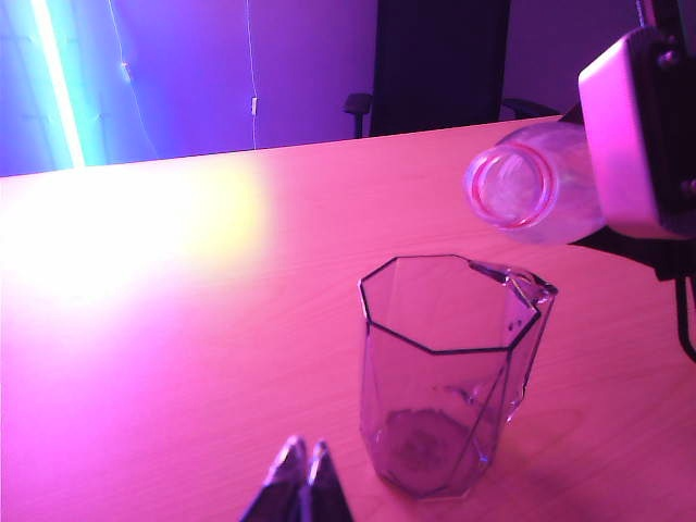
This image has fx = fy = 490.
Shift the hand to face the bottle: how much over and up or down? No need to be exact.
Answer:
Right: 3 inches; up: 0 inches
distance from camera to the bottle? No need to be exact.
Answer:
8 inches
